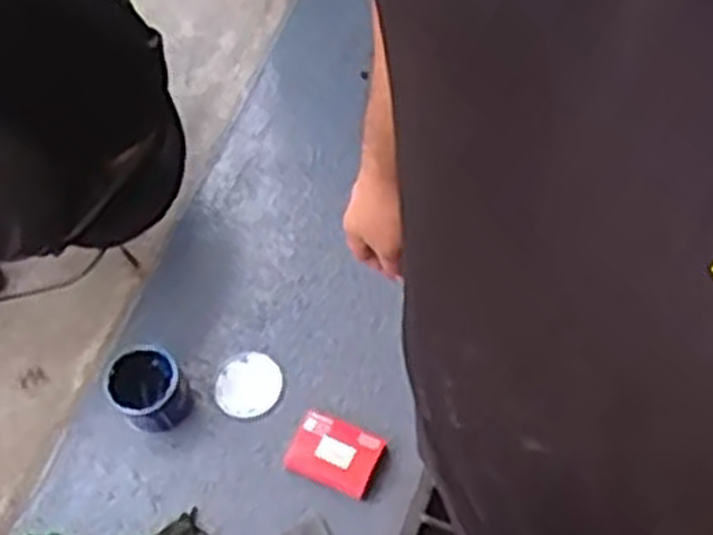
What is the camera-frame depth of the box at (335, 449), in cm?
147.7
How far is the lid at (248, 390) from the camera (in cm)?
155.8
